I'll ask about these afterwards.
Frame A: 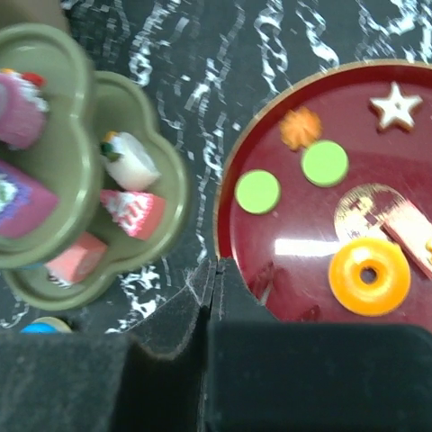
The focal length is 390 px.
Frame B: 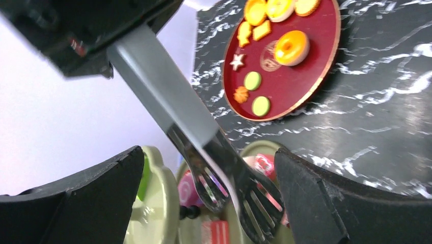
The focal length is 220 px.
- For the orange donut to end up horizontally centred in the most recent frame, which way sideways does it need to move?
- Left.
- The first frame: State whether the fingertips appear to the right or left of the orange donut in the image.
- Left.
